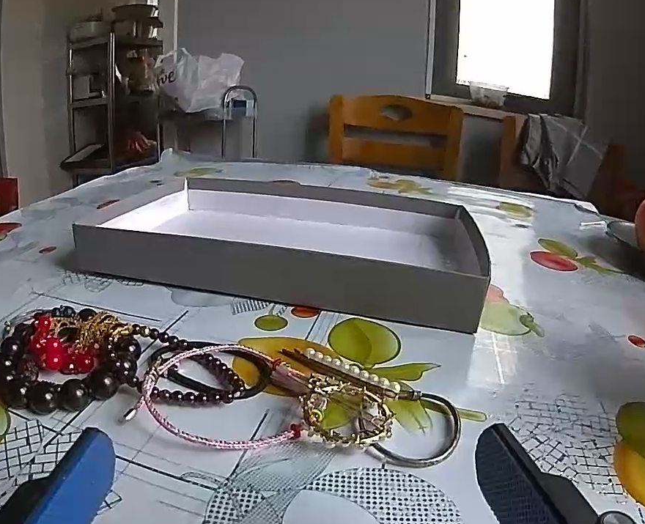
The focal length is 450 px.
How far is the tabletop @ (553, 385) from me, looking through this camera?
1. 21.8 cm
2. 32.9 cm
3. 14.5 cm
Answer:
1
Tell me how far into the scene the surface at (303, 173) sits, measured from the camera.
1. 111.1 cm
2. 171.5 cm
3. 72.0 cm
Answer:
3
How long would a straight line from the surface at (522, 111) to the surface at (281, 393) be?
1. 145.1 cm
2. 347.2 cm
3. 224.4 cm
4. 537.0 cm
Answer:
1
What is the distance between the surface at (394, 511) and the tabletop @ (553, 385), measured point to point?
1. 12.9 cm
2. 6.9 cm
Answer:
1
